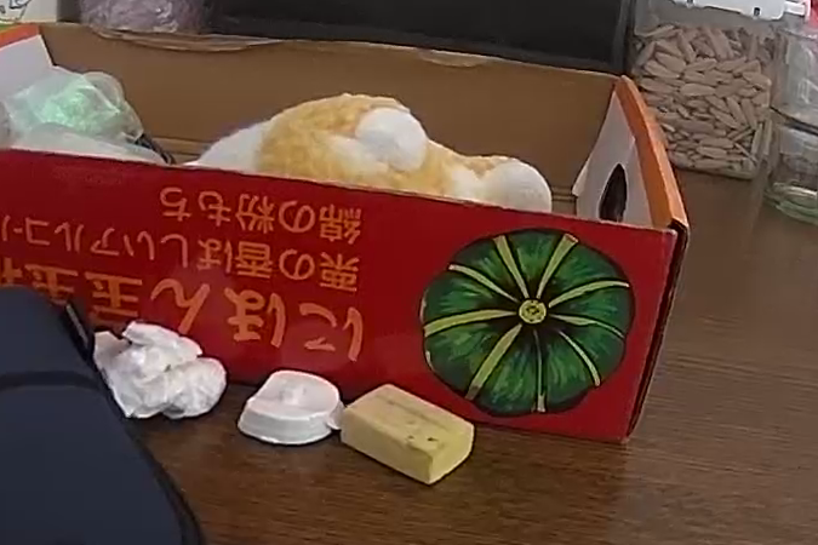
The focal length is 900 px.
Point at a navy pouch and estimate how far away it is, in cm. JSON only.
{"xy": [19, 446], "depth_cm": 18.8}
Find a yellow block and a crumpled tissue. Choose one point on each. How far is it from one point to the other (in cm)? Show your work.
Yellow block: at (407, 430), depth ≈ 23.9 cm
Crumpled tissue: at (161, 373), depth ≈ 24.2 cm
Gap in the image plane ≈ 6.9 cm
Depth gap = 24.2 - 23.9 = 0.3 cm
Straight-line distance = √(gap in the image plane² + depth gap²) = √(6.9² + 0.3²) = 6.9 cm
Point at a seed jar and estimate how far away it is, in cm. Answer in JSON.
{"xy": [704, 76], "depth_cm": 51.3}
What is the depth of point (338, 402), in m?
0.253
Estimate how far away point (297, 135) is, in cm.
25.1
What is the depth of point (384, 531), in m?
0.220
